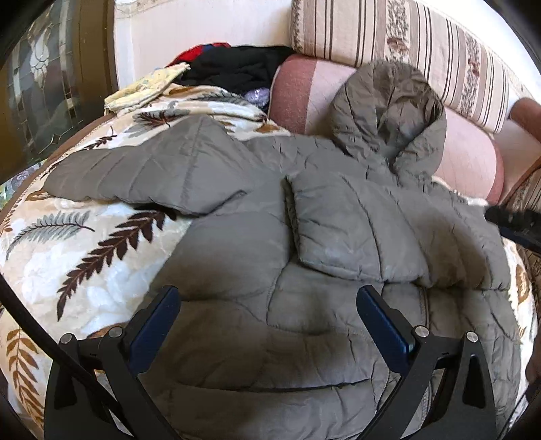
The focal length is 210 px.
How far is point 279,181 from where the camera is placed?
9.69 inches

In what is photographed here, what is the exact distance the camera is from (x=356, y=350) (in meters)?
0.128

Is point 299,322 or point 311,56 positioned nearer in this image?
point 299,322

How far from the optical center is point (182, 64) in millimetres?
501

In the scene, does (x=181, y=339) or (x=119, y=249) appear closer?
(x=181, y=339)

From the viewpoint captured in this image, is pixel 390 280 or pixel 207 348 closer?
pixel 207 348

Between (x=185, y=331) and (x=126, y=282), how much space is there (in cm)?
9.5

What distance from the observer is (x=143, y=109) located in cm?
44.8

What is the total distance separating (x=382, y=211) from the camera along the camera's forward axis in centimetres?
18.7

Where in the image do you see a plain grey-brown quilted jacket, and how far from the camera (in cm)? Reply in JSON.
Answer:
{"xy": [304, 271], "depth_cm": 17.0}

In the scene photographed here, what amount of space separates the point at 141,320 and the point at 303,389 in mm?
111

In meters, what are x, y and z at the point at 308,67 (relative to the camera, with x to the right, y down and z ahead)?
(0.097, -0.393, 0.400)

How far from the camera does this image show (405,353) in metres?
0.055

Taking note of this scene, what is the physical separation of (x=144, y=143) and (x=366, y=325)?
1.185 ft

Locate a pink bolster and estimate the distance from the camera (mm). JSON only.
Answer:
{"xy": [304, 91], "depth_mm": 413}

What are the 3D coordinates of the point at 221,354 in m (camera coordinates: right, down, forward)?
(-0.033, 0.088, 0.121)

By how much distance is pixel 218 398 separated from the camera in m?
0.097

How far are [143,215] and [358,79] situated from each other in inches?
16.06

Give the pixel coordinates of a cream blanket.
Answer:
(85, 254)

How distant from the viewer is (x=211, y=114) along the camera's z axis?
41.8cm
